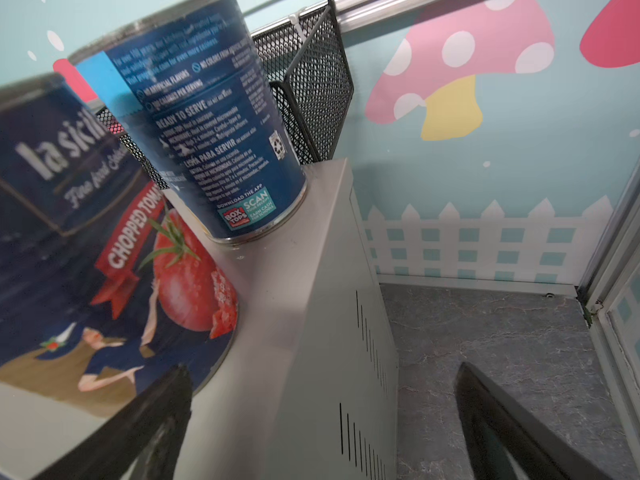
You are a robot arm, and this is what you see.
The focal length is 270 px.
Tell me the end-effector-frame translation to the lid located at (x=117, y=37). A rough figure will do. left 3 inches, then up 4 inches, then forward 3 inches
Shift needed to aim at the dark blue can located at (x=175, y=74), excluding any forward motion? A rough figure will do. left 2 inches, then up 4 inches
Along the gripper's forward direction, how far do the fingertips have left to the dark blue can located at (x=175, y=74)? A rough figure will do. about 3 inches
